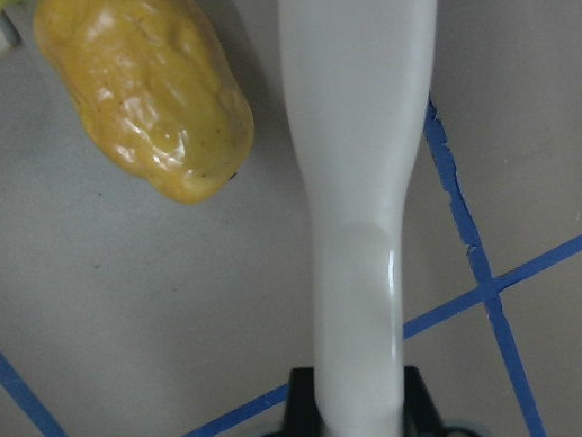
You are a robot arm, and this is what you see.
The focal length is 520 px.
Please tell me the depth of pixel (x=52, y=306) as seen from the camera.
24.4cm.
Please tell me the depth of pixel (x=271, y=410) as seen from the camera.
28.0cm.
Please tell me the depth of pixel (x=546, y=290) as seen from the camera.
28.0cm.
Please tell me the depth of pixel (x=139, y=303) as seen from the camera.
25.0cm.
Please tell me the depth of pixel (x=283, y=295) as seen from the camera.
25.9cm.
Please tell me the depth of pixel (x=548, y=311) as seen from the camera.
28.5cm.
